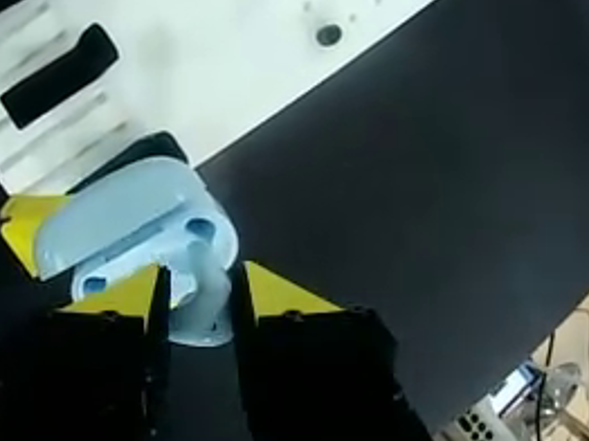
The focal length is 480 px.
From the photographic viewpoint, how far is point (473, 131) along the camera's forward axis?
0.306 meters

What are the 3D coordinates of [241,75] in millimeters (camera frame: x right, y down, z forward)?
(-28, -78, 247)

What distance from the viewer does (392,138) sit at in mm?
289

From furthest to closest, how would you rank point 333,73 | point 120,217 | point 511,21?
1. point 511,21
2. point 333,73
3. point 120,217

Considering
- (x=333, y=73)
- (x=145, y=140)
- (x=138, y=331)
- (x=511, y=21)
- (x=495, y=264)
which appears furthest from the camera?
(x=495, y=264)

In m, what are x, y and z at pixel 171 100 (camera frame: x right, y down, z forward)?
(-0.065, -0.063, 0.240)

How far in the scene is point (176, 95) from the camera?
24.0cm

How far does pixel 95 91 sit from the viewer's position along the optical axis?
0.227 m

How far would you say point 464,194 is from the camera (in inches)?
12.52

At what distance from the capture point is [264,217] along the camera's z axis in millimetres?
280

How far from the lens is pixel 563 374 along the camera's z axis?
4.350 feet

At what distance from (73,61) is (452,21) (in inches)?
9.13

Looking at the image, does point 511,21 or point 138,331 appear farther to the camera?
point 511,21

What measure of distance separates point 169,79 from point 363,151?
0.122m

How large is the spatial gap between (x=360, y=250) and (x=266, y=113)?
4.31 inches

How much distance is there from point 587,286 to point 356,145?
0.298m

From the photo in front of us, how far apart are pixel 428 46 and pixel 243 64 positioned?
0.121m

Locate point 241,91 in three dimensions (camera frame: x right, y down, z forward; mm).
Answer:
(-28, -70, 249)

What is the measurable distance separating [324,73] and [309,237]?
9.9 cm

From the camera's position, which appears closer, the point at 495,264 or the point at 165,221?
the point at 165,221

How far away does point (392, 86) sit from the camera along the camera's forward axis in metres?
0.279

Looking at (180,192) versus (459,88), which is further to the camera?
(459,88)

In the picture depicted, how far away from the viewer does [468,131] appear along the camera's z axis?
305 millimetres
